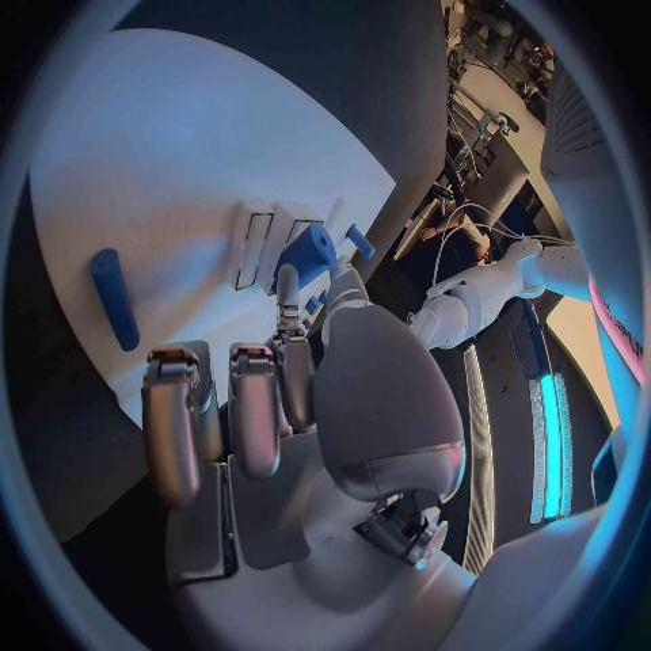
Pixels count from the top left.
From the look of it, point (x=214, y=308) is 5.4 inches from the camera.
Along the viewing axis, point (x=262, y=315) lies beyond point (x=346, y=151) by 3.4 inches.
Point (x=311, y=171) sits 4.8 inches from the camera.
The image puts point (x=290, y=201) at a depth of 5.0 inches.
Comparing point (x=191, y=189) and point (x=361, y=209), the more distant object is point (x=361, y=209).
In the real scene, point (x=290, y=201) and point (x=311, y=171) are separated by 1.0 inches, point to point.
